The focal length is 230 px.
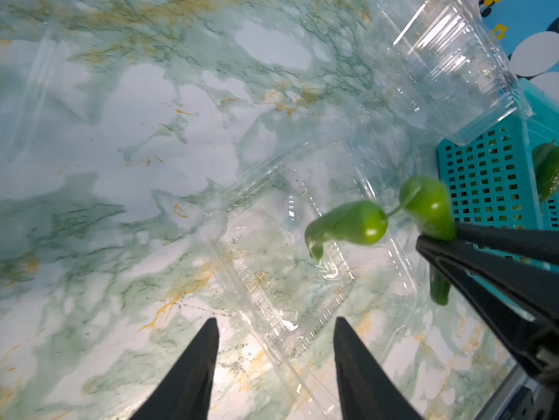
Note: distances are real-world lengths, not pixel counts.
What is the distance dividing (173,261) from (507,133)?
37.0 cm

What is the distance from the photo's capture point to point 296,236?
224 millimetres

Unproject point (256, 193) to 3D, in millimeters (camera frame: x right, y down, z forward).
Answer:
(-20, -14, 206)

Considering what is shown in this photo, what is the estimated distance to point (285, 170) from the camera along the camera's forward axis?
223 millimetres

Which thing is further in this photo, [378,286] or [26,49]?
[378,286]

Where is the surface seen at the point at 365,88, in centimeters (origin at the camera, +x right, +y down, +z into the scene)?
(10.7, -14.2, 29.0)

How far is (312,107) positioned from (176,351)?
0.770 ft

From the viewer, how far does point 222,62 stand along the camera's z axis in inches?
7.77

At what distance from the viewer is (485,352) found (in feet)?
1.252

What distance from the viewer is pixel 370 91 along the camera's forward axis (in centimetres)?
29.4

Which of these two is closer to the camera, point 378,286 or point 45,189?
point 45,189

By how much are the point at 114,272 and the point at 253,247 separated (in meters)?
0.099

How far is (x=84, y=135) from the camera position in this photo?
14.6 cm

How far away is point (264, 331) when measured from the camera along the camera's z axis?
0.659 ft

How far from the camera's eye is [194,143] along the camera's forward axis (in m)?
0.182

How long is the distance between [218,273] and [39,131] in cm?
14.3

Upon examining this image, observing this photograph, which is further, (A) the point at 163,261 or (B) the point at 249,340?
(B) the point at 249,340

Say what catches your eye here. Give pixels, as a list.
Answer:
- barely discernible clear container (289, 290)
